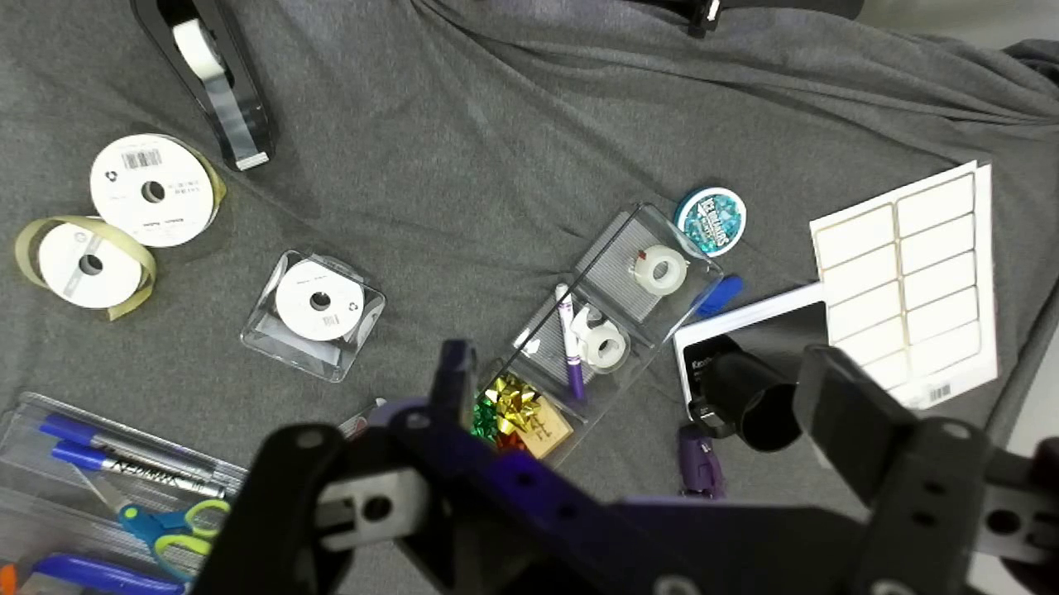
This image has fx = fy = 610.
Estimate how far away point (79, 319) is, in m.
0.589
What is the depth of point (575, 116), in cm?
60.4
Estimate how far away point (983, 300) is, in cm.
78.6
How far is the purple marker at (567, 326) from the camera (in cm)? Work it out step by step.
True size ≈ 13.5 cm
Endpoints: (561, 283), (579, 399)
Size in pixels = √((579 − 561)² + (399 − 283)²) = 117 px
Depth = focal length × true size ÷ size in pixels = 610 × 13.5 ÷ 117 = 70.4 cm
